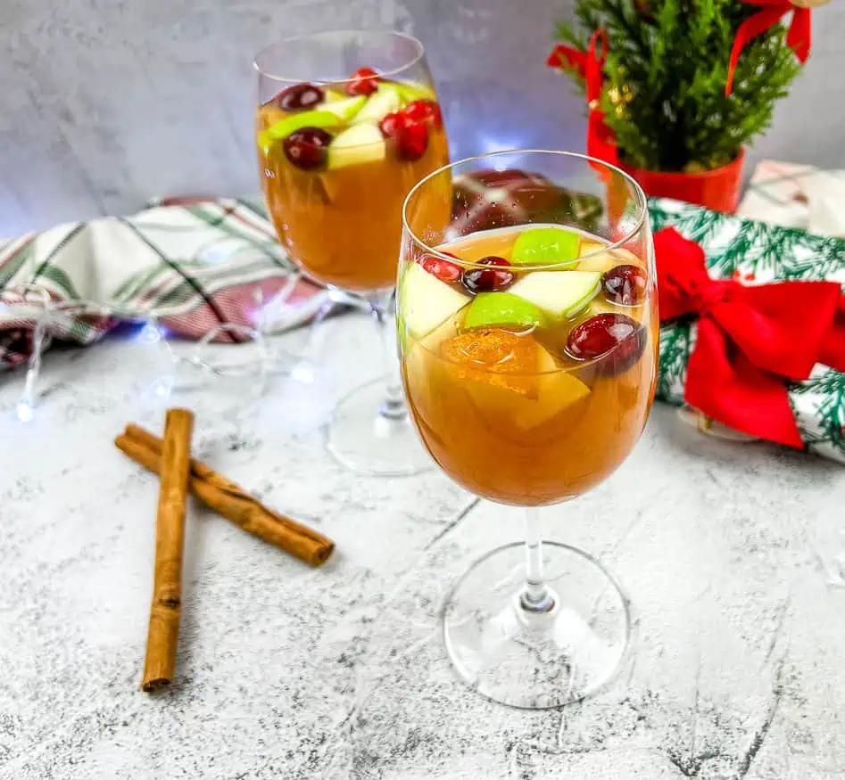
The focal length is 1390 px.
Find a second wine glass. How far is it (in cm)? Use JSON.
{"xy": [352, 198], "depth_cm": 54.3}
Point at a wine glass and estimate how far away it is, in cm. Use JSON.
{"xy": [531, 395], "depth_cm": 43.7}
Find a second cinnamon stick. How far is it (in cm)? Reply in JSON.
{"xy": [168, 551], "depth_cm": 54.5}
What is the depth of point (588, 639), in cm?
51.9
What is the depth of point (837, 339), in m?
0.57
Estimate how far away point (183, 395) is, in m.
0.65
